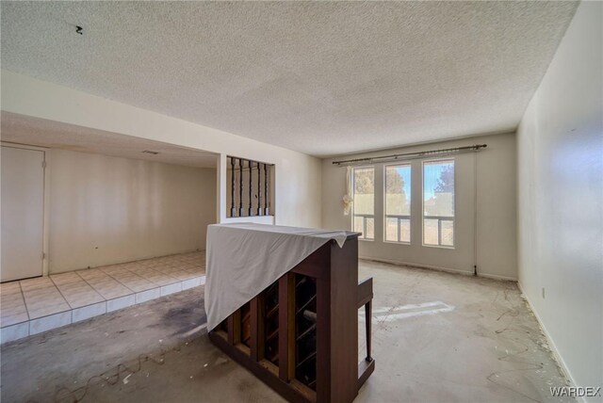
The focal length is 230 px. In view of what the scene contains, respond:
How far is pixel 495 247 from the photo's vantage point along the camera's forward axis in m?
3.96

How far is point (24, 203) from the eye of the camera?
3451mm

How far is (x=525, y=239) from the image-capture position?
122 inches

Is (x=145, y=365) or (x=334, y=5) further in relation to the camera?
(x=145, y=365)

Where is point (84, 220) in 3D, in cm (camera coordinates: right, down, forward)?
(-374, 33, 404)

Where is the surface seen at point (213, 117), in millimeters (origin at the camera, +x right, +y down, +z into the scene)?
(-1192, -1141, 3170)

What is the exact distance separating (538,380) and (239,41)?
3242mm

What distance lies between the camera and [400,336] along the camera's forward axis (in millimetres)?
2268

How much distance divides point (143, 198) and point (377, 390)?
5.09m

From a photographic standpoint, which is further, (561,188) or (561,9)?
(561,188)

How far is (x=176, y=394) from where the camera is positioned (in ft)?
5.15

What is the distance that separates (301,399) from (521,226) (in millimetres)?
3803

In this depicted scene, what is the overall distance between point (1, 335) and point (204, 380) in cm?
211

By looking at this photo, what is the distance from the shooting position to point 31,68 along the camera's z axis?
2.01 m

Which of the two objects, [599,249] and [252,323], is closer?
[599,249]

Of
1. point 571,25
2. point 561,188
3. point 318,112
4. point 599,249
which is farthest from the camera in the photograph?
point 318,112

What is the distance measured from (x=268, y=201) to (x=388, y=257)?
9.33 feet

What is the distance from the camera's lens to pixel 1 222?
3.27 m

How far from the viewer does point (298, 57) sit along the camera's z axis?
6.15 feet

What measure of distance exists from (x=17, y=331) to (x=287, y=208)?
3887mm

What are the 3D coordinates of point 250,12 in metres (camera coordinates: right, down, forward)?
(-0.31, -1.16, 1.43)

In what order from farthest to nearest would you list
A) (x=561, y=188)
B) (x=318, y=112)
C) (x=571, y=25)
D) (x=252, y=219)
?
(x=252, y=219) → (x=318, y=112) → (x=561, y=188) → (x=571, y=25)

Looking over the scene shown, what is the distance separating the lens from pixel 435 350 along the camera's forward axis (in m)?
2.04
